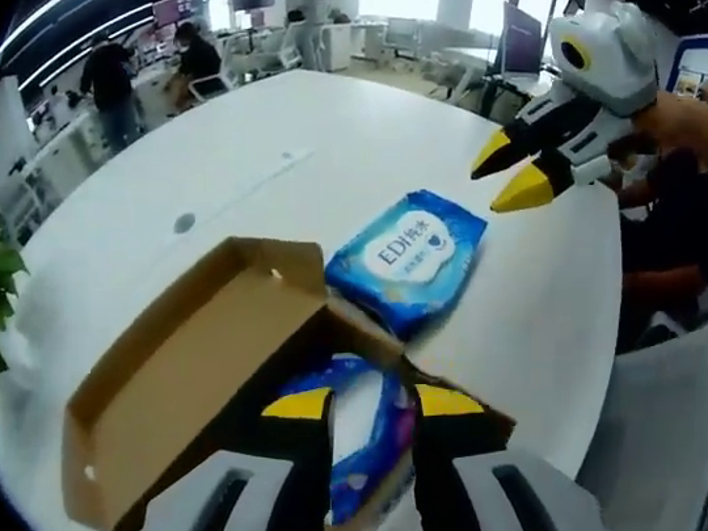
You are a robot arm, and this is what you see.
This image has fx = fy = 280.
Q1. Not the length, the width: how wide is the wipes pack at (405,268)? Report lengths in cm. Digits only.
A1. 11.6

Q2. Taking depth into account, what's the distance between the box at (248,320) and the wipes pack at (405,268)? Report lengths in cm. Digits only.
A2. 15.1

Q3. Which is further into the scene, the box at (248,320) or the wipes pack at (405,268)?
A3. wipes pack

